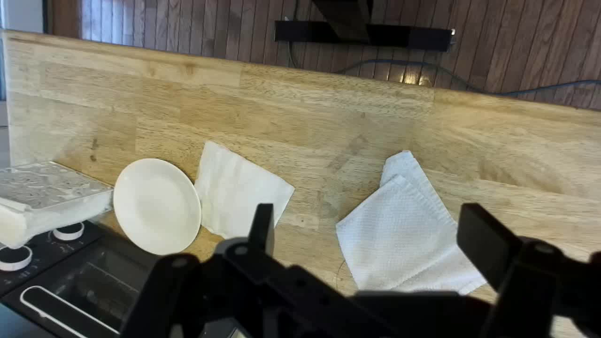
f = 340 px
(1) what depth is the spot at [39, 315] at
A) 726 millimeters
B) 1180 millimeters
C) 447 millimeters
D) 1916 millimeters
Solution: C)
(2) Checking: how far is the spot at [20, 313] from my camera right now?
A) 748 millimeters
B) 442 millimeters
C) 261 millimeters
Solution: B)
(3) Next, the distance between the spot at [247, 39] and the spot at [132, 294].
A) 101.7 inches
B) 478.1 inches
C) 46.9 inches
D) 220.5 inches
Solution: C)
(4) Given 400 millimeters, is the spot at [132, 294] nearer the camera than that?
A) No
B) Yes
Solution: A)
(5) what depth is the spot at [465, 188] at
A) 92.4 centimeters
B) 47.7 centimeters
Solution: B)
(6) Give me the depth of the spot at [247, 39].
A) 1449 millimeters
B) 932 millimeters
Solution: A)
